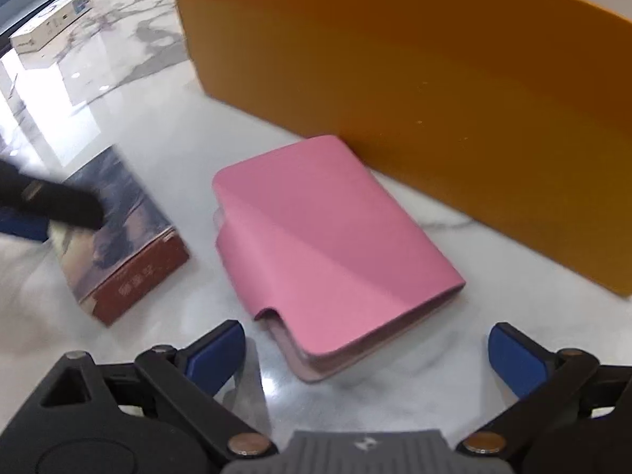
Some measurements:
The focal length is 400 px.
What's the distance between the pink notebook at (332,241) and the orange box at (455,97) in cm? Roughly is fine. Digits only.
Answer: 7
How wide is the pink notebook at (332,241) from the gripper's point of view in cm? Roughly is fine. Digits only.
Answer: 8
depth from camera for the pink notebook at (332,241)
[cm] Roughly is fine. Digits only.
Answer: 15
